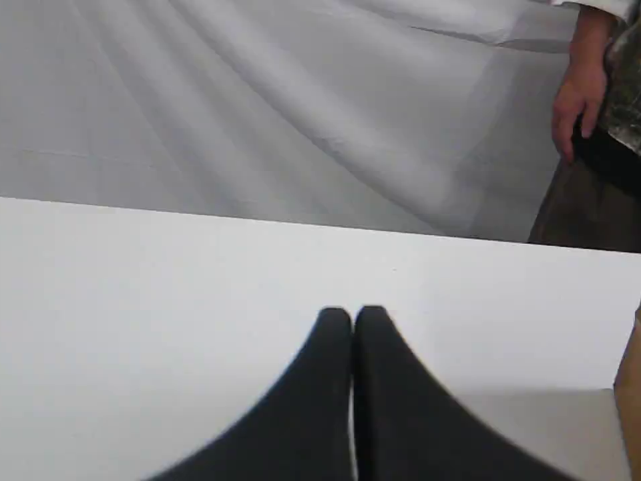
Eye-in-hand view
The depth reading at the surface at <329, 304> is twenty-two inches.
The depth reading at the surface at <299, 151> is forty-three inches.
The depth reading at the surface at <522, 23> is thirty-four inches.
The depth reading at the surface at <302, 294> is twenty-three inches.
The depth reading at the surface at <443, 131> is forty-two inches.
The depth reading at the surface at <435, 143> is forty-two inches.
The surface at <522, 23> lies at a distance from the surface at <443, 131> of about nine inches.
